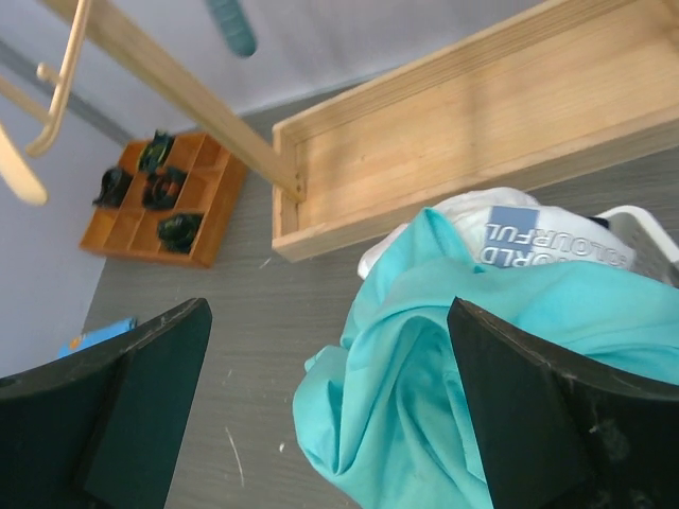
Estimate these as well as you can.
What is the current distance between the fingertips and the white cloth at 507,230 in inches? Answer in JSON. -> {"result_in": 7.6}
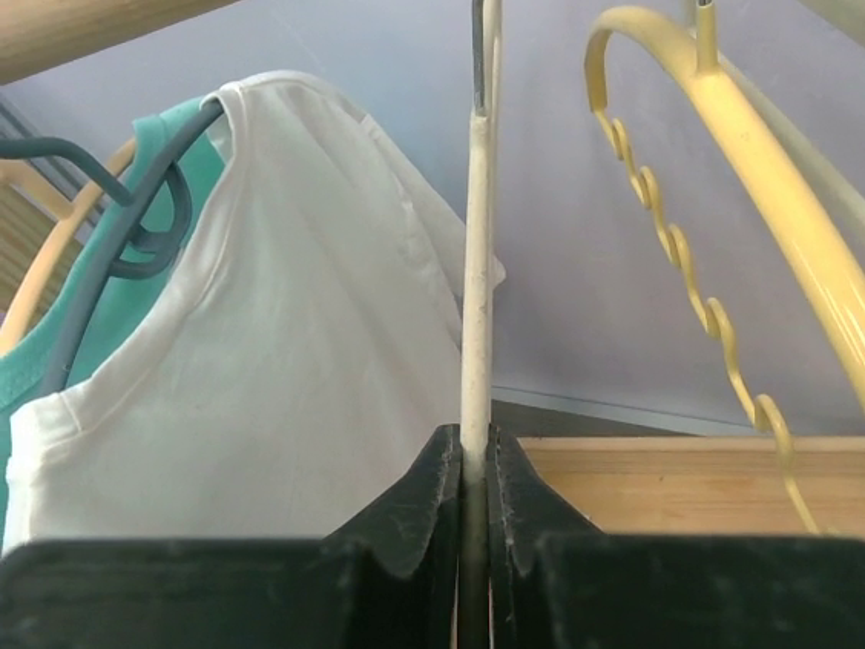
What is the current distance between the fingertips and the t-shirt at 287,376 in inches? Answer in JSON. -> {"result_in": 7.4}
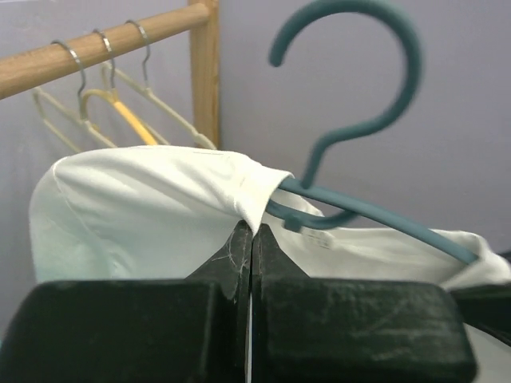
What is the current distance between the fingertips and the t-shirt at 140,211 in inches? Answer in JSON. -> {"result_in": 2.5}
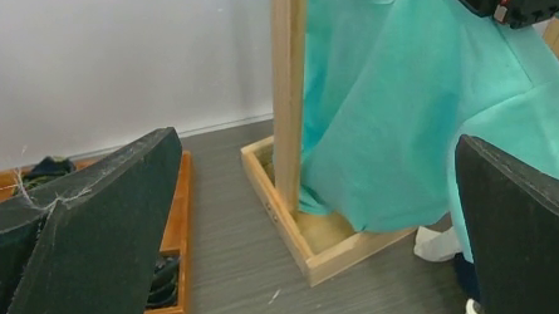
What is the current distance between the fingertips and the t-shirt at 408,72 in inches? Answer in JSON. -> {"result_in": 10.8}
